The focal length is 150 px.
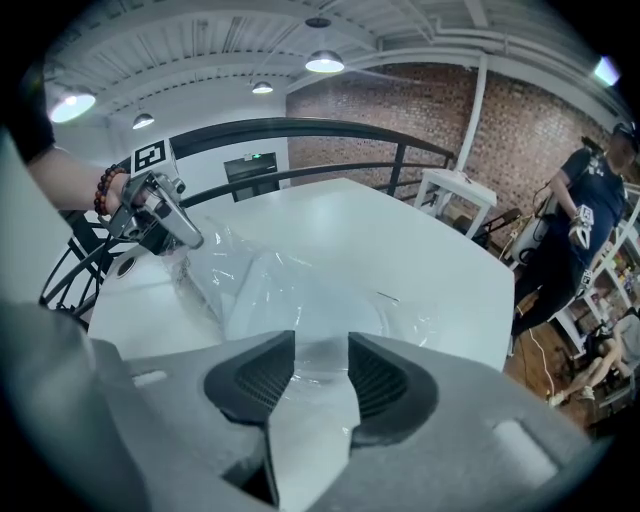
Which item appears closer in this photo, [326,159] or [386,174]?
[386,174]

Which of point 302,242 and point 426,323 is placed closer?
point 426,323

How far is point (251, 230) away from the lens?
0.286m

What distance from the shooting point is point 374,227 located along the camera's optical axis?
0.292 metres

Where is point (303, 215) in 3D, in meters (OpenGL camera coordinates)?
(-0.037, 0.096, -0.326)

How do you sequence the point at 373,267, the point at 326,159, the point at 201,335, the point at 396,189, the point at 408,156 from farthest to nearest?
the point at 326,159
the point at 396,189
the point at 408,156
the point at 373,267
the point at 201,335

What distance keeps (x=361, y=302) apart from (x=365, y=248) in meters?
0.106

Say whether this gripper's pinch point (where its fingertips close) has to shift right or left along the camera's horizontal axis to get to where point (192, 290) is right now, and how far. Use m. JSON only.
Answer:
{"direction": "left", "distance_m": 0.178}

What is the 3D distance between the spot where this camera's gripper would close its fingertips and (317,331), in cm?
5.1

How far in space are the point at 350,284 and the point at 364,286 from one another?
0.019m

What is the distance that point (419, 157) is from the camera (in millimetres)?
1924

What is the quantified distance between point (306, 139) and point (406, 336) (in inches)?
201.12

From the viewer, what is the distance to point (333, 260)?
0.229 meters

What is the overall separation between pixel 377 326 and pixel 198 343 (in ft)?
0.667

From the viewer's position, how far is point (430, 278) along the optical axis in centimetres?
19.8

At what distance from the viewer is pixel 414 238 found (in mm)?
268

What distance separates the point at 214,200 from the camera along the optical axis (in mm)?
3658

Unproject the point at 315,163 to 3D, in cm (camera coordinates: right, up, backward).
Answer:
(-13.2, 276.0, -394.2)

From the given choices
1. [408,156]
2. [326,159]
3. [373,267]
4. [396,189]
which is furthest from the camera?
[326,159]

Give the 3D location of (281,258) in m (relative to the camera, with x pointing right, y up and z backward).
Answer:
(-0.058, 0.000, -0.224)

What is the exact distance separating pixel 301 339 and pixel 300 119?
2.293 ft

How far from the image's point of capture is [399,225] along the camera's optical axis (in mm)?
300

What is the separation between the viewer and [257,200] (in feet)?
1.260

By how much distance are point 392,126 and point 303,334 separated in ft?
10.711

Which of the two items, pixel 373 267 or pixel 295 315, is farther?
pixel 373 267

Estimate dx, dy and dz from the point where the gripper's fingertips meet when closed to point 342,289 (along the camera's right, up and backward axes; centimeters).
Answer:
(3.5, 1.4, -8.1)

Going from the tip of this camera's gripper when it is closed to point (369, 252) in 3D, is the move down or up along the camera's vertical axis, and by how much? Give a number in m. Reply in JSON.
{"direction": "up", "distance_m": 0.063}
